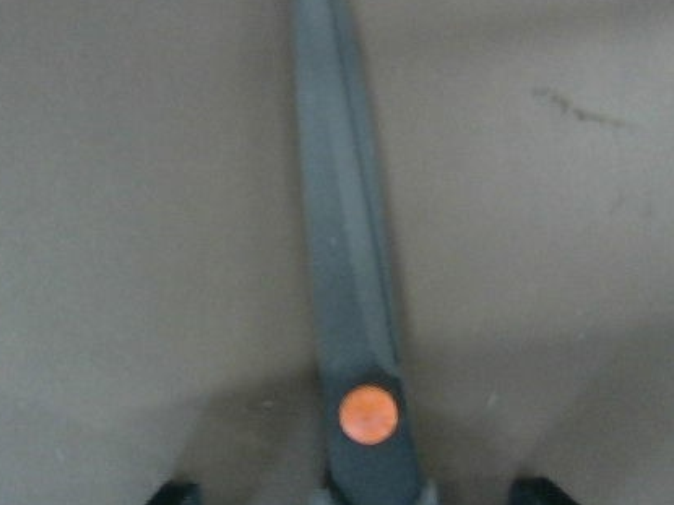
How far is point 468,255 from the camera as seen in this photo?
137mm

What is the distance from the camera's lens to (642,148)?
0.14 meters

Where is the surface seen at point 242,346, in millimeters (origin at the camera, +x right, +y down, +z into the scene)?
(-17, 17, 136)

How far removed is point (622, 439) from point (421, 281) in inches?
1.94

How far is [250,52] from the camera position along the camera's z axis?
0.13m

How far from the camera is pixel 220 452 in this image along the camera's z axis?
138 millimetres

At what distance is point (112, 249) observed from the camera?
0.435 feet

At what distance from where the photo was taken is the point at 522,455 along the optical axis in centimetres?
14.2

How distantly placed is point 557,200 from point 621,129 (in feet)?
0.05

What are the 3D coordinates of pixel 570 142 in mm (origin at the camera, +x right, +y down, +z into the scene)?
(41, -19, 136)

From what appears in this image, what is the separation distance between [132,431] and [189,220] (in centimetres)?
4.1

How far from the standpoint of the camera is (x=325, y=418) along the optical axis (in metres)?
0.14

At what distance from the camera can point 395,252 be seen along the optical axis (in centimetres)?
13.6

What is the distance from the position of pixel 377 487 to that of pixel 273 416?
0.075ft

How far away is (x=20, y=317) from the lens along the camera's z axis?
0.437 feet

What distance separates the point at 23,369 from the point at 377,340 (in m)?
0.07

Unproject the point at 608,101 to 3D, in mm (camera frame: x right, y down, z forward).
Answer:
(47, -26, 135)

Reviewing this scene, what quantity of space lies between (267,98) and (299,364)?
48 millimetres
